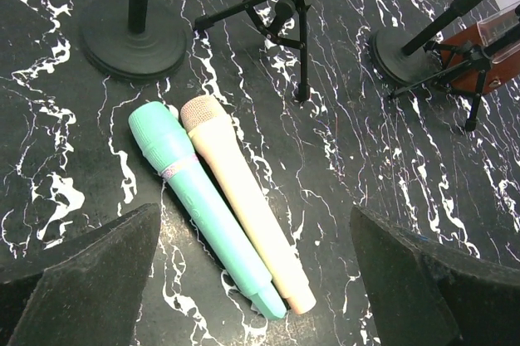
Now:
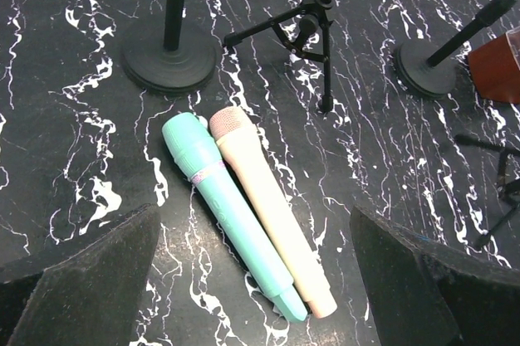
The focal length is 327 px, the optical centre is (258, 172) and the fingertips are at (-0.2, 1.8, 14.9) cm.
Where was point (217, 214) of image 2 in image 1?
[190, 210]
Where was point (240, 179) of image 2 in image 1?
[214, 173]
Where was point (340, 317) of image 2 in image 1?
[319, 311]
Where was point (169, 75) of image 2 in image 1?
[135, 60]
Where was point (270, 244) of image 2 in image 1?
[247, 240]
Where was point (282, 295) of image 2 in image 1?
[261, 293]
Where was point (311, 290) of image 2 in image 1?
[289, 287]
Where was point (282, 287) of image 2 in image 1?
[261, 285]
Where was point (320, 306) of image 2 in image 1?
[299, 302]
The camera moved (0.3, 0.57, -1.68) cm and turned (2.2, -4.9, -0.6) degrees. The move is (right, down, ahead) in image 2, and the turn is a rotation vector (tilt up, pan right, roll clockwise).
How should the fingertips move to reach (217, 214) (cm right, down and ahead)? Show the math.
Match in image 1: (190, 210)
Lens distortion: small
Without the rotation = (190, 210) rotated by (-2.2, 4.9, 0.6) degrees = (218, 222)
Shift in y = 222 - 214 = 8 px, too small to triangulate
Depth ≈ 31.9 cm
Right of the camera = (x - centre x) × depth / focal length = (217 - 258) × 31.9 / 327 = -4.0 cm
Down from the camera = (y - centre y) × depth / focal length = (214 - 172) × 31.9 / 327 = 4.1 cm
Offset = (right, down, depth) - fingertips = (-4.0, 4.1, 31.9) - (-0.2, 1.8, 14.9) = (-3.8, 2.3, 17.0) cm
Between the fingers? no
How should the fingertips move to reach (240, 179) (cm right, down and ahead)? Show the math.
Match in image 1: (214, 173)
Lens distortion: small
Without the rotation = (214, 173) rotated by (-2.2, 4.9, 0.6) degrees = (242, 185)
Shift in y = 185 - 179 = 6 px, too small to triangulate
Depth ≈ 33.8 cm
Right of the camera = (x - centre x) × depth / focal length = (240 - 258) × 33.8 / 327 = -1.9 cm
Down from the camera = (y - centre y) × depth / focal length = (179 - 172) × 33.8 / 327 = 0.7 cm
Offset = (right, down, depth) - fingertips = (-1.9, 0.7, 33.8) - (-0.2, 1.8, 14.9) = (-1.7, -1.1, 18.9) cm
Between the fingers? no
